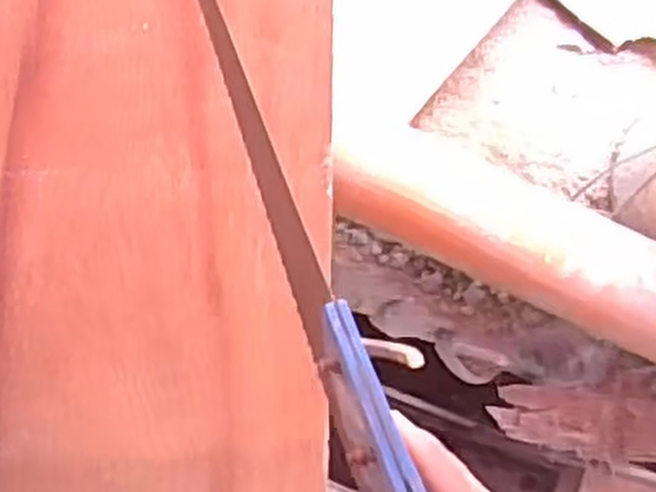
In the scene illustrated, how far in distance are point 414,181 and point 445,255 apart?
0.196 ft

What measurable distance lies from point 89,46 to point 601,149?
475mm

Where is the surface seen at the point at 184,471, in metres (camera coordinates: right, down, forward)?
(-0.104, 0.159, 0.628)

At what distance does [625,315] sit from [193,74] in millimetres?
367

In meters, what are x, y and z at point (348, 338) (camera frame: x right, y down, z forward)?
(0.006, 0.035, 0.348)

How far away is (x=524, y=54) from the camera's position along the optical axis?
0.818 meters

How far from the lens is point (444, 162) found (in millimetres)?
712

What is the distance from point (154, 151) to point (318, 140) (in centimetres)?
11.0

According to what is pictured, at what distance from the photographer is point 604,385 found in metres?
0.798

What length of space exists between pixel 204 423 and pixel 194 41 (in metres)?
0.265

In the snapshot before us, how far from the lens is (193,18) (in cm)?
54.6

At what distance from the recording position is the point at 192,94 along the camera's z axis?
561 mm

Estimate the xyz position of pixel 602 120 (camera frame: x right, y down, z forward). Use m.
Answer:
(0.228, -0.111, 0.822)

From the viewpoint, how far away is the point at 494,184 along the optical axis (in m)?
0.720

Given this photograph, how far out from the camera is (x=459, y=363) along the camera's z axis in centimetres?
90.5

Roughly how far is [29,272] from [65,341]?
0.181 ft

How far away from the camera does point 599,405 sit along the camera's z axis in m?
0.785

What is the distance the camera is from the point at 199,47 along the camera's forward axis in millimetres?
554
